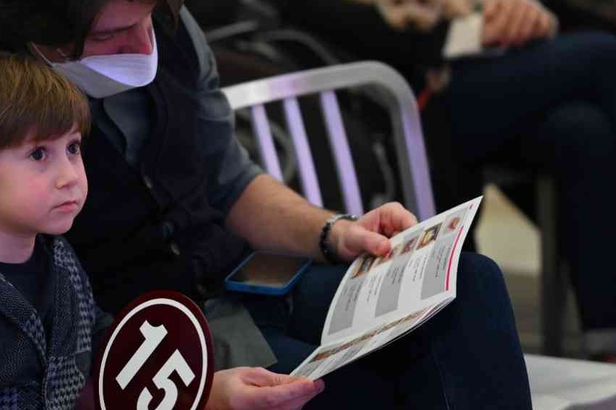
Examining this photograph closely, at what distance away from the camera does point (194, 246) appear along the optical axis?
3916 mm

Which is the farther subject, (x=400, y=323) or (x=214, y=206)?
(x=214, y=206)

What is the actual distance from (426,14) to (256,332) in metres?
2.81

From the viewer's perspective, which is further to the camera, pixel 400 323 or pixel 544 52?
pixel 544 52

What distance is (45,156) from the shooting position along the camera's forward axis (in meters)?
3.24

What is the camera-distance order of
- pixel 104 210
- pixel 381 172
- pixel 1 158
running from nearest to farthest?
1. pixel 1 158
2. pixel 104 210
3. pixel 381 172

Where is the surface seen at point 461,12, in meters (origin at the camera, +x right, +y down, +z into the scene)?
(0.33, -0.42, 6.74)

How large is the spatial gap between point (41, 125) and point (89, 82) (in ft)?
1.50

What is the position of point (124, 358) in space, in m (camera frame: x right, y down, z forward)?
(-0.19, 0.16, 3.13)

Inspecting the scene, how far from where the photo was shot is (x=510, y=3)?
660 centimetres

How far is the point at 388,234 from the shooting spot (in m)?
3.95

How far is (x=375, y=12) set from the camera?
654 centimetres

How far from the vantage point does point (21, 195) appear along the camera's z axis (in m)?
3.17

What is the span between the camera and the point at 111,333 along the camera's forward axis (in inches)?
123

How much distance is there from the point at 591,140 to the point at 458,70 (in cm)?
45

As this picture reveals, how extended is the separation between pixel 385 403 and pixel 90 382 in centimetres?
36

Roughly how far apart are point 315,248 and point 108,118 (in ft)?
1.20

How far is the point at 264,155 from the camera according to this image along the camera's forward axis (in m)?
4.70

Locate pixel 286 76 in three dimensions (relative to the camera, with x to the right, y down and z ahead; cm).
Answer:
(-3, -19, 466)

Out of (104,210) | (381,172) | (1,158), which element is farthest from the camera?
(381,172)

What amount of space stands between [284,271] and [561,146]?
2456 mm

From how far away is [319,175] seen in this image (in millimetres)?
6093

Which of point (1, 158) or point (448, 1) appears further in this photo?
point (448, 1)
